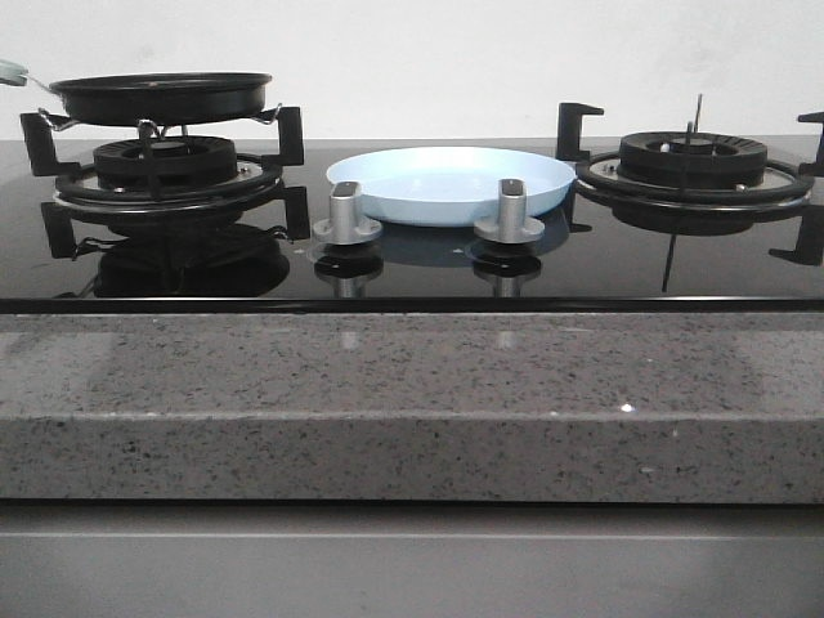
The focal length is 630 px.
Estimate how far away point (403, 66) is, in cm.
75.7
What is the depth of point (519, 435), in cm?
23.6
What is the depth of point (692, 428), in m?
0.233
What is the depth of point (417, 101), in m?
0.771
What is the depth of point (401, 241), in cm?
41.4
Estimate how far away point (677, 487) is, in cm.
24.4
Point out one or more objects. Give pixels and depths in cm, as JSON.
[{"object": "black frying pan", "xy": [135, 98], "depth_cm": 43.8}, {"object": "wire pan stand", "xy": [272, 117], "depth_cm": 53.3}, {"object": "black glass cooktop", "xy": [594, 255], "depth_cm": 83.5}]
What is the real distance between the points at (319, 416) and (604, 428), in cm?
10.5
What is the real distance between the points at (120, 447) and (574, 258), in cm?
68.9
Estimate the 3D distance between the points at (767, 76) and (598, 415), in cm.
70.7
